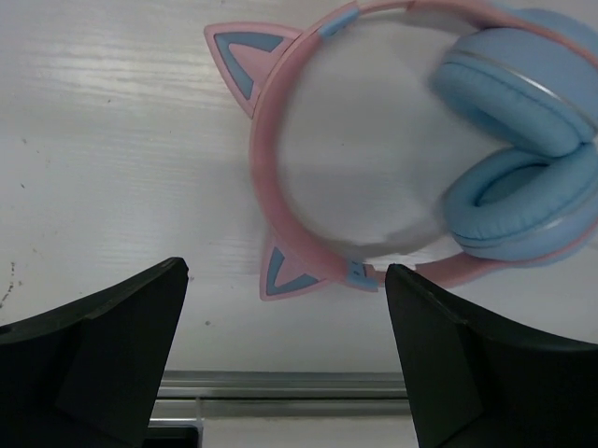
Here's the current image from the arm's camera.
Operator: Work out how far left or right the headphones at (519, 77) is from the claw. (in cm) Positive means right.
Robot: +11.1
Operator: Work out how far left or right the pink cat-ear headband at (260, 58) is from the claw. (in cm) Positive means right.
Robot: -1.6
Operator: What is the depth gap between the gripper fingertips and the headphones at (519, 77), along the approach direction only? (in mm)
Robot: 84
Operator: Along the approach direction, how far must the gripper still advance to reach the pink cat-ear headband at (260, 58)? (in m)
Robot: 0.118
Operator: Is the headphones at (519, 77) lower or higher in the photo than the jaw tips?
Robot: higher
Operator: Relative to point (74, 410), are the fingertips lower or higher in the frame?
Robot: higher
